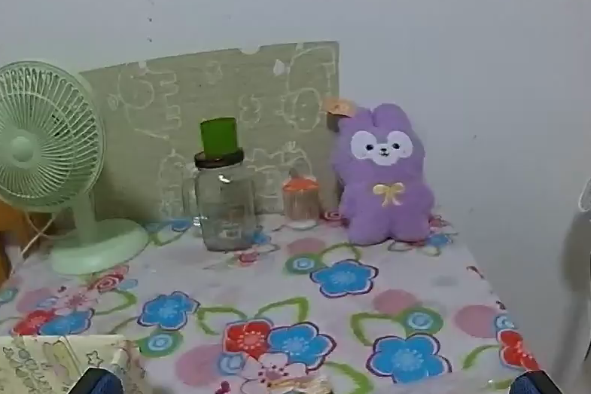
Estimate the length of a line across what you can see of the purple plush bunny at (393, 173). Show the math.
True size ~ 11.9 cm
Edge pixels: (343, 181), (422, 169)
Apparent size = sqrt((422 - 343)**2 + (181 - 169)**2) = 80 px
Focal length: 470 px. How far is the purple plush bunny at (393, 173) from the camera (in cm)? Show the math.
Distance from the camera = focal length * true size / apparent size = 470 * 11.9 / 80 = 69.9 cm
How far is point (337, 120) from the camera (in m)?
0.735
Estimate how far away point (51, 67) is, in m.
0.488
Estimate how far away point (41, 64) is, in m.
0.482
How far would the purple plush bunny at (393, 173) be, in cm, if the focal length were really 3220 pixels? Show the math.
Distance from the camera = focal length * true size / apparent size = 3220 * 11.9 / 80 = 479.0 cm
